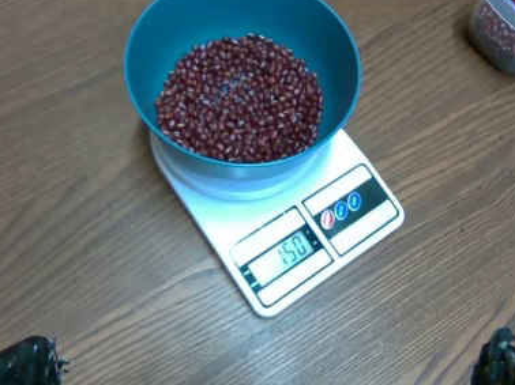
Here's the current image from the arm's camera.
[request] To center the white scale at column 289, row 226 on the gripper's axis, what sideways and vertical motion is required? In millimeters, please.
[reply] 13mm right; 98mm down.
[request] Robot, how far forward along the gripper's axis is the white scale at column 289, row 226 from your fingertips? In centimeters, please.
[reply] 24.2cm.
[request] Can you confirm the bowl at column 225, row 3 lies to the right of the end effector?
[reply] No.
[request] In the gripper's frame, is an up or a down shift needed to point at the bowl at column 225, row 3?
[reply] Up.
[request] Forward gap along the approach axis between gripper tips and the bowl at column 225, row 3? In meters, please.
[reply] 0.319m.
